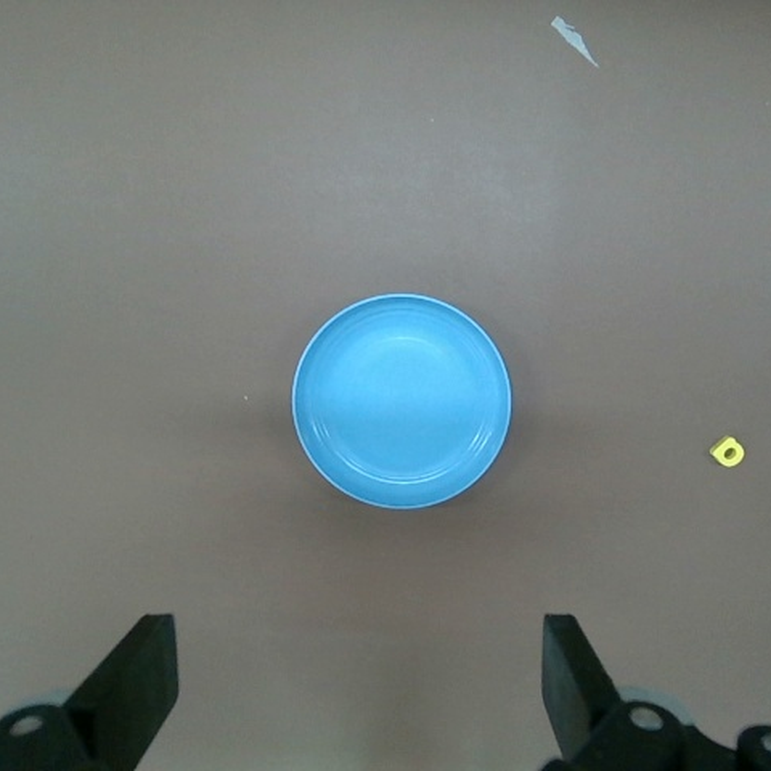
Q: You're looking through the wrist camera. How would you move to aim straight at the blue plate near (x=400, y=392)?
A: 1.0 cm right / 2.6 cm up
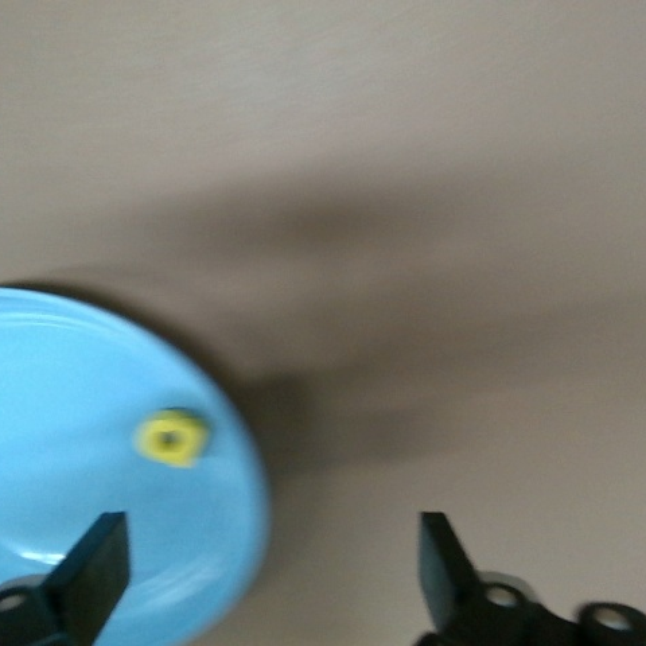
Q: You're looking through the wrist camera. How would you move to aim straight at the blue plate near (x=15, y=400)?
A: 11.9 cm left / 2.5 cm up
